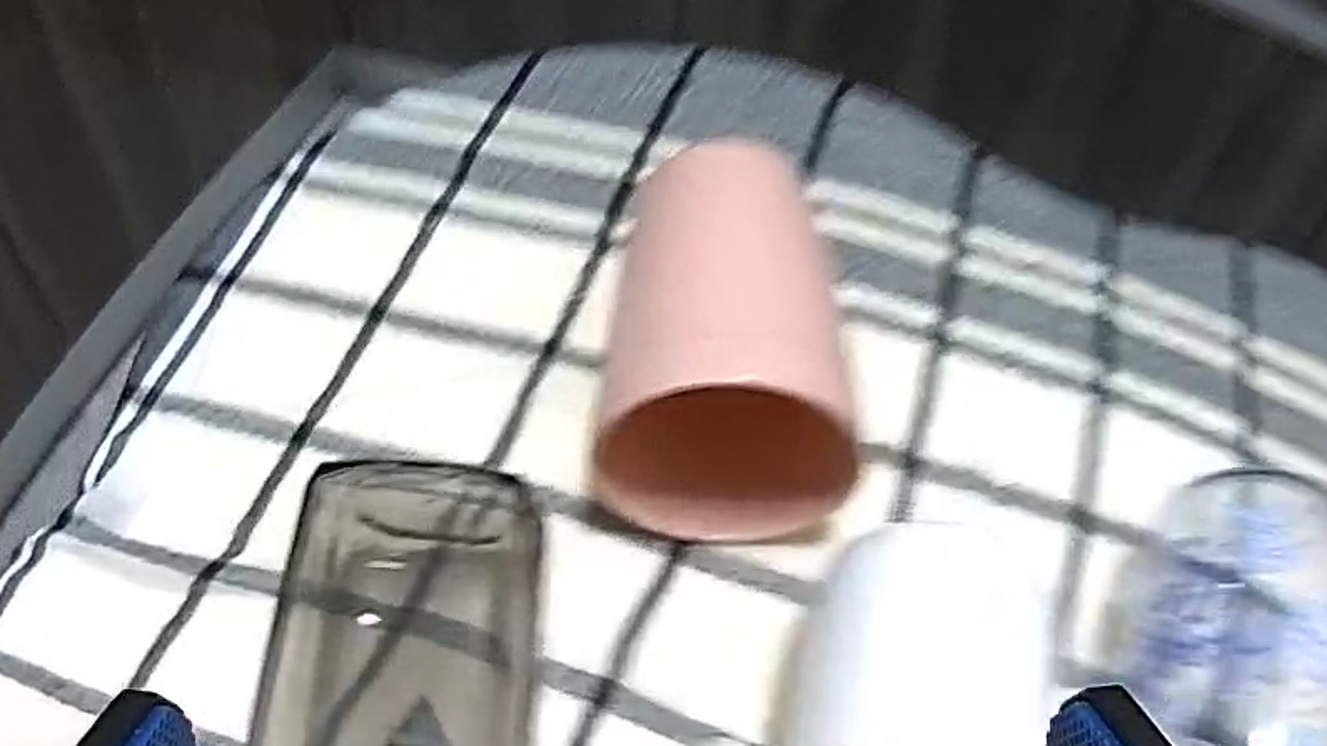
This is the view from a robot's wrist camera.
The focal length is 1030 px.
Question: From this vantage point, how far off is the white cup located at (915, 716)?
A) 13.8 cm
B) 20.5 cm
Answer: B) 20.5 cm

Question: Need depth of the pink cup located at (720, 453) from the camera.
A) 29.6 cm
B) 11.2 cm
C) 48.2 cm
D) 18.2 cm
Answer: A) 29.6 cm

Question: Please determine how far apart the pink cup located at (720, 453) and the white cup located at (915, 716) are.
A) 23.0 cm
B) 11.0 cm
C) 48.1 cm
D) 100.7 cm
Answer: B) 11.0 cm

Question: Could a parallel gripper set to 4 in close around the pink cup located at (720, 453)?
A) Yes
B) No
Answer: A) Yes

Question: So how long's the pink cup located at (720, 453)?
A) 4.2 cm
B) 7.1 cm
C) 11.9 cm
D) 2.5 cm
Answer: C) 11.9 cm

